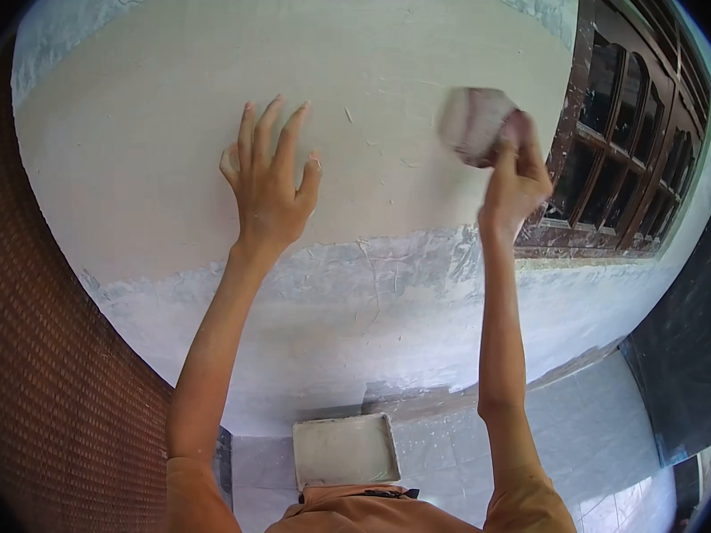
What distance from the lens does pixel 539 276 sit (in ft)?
1.724

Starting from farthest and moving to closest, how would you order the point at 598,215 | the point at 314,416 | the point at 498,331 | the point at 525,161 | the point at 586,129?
the point at 314,416 > the point at 598,215 > the point at 586,129 > the point at 498,331 > the point at 525,161

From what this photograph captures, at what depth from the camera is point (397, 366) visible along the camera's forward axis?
0.739 metres

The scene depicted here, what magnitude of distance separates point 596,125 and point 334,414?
1231mm

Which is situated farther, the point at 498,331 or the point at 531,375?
the point at 531,375

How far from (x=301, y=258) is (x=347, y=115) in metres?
0.228

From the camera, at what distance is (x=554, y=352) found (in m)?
0.962

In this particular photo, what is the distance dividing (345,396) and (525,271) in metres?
0.696

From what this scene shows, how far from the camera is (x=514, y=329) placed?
276 millimetres

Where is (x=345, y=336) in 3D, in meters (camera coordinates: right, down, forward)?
(-0.022, 0.155, 0.590)

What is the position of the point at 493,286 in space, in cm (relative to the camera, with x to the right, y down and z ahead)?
(15.6, 2.2, 28.2)

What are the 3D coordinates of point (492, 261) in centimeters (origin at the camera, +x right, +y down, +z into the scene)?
(15.0, -0.6, 27.1)

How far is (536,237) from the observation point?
0.489 meters

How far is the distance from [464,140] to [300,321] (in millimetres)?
435

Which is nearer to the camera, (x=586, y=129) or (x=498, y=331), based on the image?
(x=498, y=331)

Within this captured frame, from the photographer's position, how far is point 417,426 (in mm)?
1297

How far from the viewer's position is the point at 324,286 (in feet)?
1.535

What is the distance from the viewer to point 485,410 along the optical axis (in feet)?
1.004

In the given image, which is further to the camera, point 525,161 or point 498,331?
point 498,331

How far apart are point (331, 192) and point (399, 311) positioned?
29.4 cm

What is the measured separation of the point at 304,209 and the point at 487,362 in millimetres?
284

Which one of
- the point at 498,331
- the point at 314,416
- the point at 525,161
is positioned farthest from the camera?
the point at 314,416

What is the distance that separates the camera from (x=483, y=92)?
0.232 m
